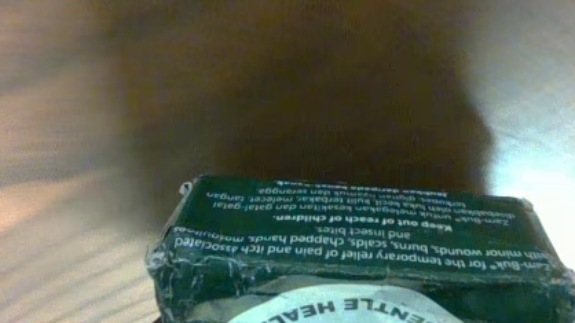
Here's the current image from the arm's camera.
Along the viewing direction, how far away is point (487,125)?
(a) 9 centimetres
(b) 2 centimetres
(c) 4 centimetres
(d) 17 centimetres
a
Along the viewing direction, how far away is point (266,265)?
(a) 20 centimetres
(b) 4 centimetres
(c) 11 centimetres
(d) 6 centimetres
d
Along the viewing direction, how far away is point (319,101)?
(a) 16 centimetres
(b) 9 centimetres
b
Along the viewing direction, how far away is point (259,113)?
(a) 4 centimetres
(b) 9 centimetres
b
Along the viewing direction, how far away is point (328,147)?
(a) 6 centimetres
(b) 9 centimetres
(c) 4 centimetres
b
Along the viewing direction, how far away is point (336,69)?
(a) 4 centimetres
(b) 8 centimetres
b
